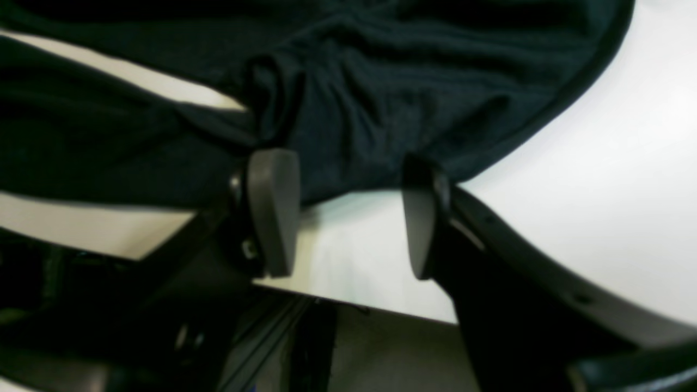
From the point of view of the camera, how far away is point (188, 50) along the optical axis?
0.171 m

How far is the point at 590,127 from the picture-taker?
15.9cm

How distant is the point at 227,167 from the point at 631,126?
0.215m

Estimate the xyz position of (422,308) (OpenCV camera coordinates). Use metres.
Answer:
(0.038, 0.059, 0.156)

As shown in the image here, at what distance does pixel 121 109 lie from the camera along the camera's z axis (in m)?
0.159

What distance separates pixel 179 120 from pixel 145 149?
0.023m

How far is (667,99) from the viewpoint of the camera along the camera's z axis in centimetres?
15.9

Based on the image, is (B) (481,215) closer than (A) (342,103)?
Yes

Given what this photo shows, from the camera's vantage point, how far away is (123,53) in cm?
17.1

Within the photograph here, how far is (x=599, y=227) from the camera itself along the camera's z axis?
0.513 feet

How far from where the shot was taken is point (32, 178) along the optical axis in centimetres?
16.4

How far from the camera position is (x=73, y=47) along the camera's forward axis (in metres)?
0.174

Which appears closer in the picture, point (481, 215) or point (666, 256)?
point (481, 215)

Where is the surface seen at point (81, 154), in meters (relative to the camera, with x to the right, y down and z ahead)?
(-0.147, -0.023, 0.162)

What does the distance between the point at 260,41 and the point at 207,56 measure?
3.1 cm

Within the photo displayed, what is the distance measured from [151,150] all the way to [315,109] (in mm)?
87
